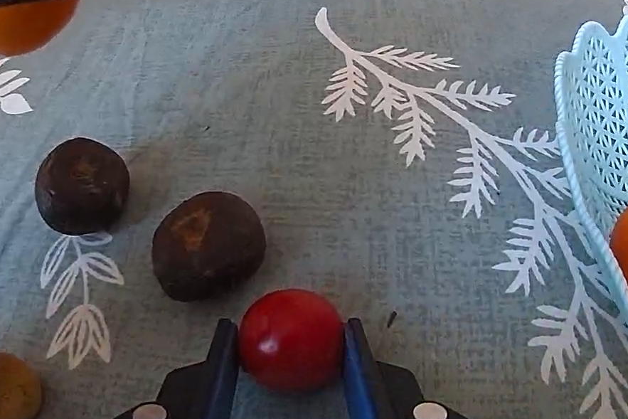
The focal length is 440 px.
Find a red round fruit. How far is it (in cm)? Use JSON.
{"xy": [291, 339], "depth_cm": 10.8}
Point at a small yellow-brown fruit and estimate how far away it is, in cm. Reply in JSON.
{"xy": [4, 389], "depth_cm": 11.2}
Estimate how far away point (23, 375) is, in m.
0.120
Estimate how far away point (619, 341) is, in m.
0.116
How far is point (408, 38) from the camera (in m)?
0.228
